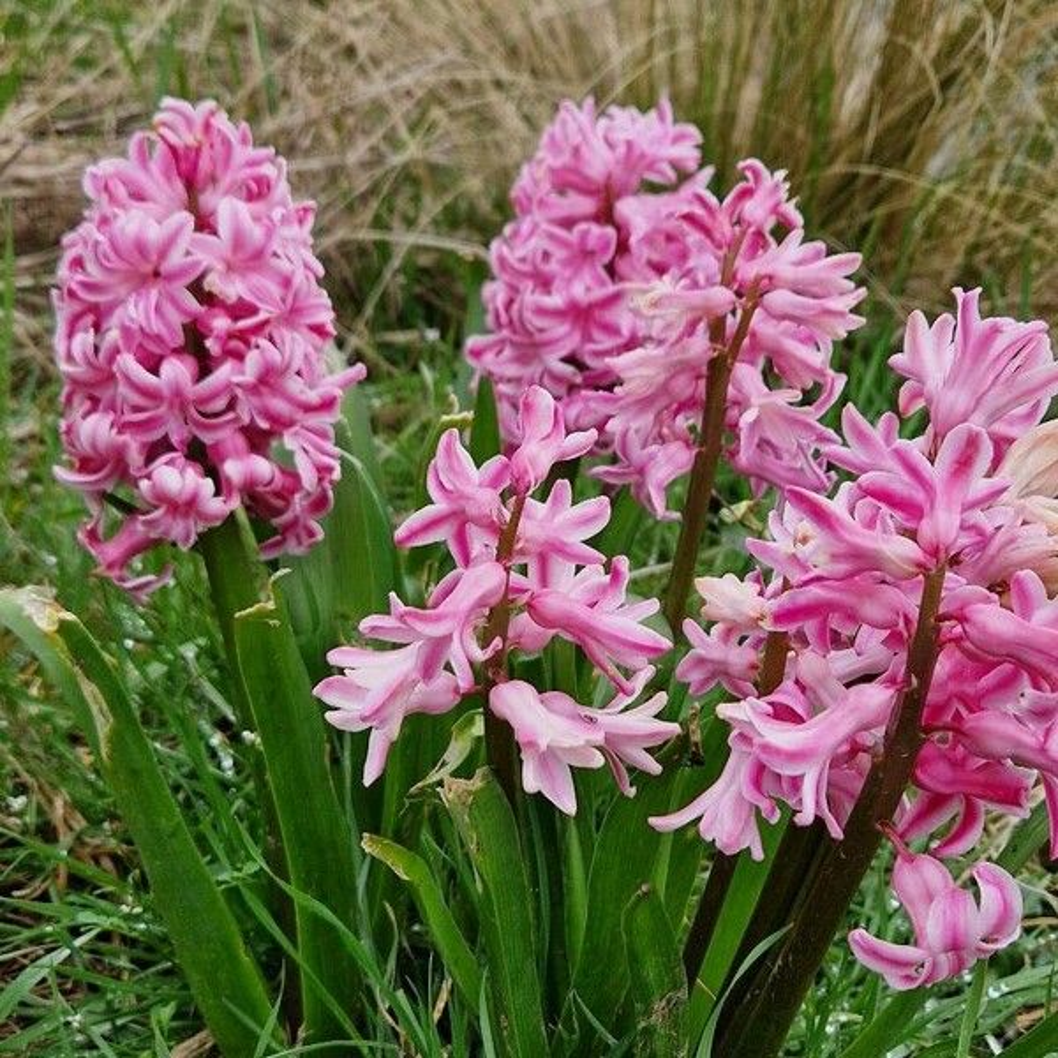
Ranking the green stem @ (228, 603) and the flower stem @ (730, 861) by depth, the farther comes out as the green stem.
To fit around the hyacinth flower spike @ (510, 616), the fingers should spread 102 millimetres.
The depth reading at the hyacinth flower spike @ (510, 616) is 618 millimetres.
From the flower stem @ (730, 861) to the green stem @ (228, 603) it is 195 millimetres.
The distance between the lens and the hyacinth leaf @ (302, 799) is 699 millimetres.
